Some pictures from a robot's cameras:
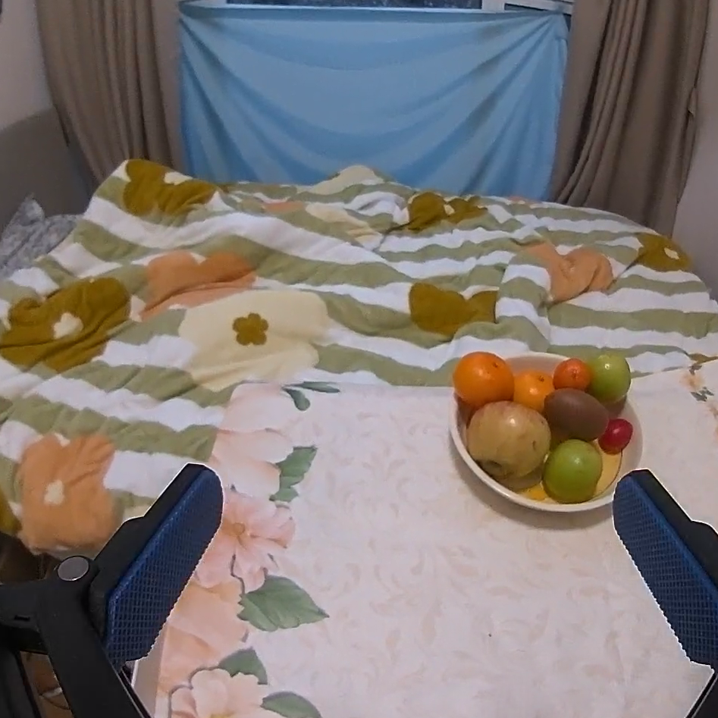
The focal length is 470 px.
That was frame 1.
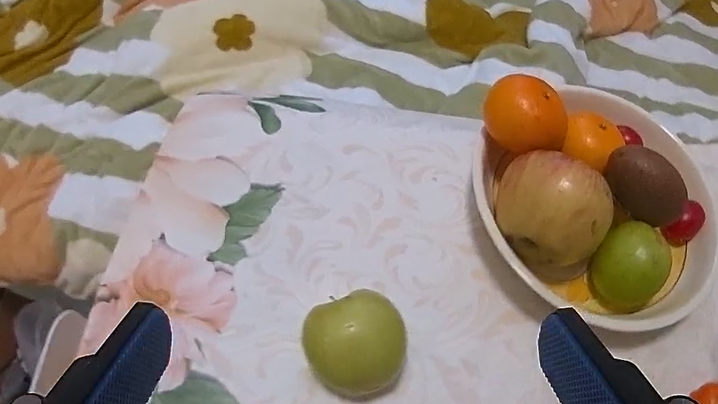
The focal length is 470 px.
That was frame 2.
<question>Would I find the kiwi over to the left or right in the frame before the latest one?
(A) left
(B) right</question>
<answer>(B) right</answer>
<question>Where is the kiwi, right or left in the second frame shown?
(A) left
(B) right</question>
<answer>(B) right</answer>
